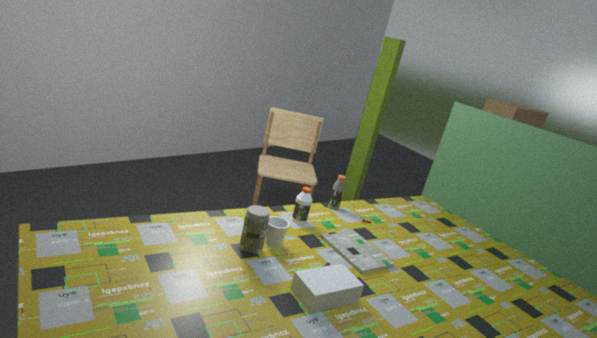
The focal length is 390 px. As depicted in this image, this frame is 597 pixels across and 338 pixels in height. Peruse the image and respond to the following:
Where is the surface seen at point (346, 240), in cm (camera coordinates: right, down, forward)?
(17.2, 25.9, 143.1)

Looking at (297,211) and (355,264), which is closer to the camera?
(355,264)

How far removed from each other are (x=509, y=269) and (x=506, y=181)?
1.371 ft

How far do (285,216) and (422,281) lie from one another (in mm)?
545

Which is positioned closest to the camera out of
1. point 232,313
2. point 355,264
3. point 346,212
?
point 232,313

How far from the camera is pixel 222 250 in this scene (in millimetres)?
1220

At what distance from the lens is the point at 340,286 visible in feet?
3.533

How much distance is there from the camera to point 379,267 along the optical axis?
1308 mm

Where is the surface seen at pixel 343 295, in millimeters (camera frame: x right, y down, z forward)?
(122, 345, 1078)

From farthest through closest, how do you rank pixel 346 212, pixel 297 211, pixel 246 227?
pixel 346 212 → pixel 297 211 → pixel 246 227

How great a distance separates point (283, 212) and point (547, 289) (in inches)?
40.08

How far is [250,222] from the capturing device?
1.195 meters

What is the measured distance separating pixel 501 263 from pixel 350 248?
0.663m

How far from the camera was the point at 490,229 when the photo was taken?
1826 millimetres

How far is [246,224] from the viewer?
3.965ft

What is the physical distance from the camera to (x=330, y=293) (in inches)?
41.15

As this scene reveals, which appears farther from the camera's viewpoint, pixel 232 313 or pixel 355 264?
pixel 355 264

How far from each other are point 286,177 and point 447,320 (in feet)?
5.891

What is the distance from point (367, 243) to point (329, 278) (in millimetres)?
384

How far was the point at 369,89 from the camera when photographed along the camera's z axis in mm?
2832

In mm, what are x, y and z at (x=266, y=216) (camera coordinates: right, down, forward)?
(-97, 144, 1201)

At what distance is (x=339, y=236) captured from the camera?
1450mm
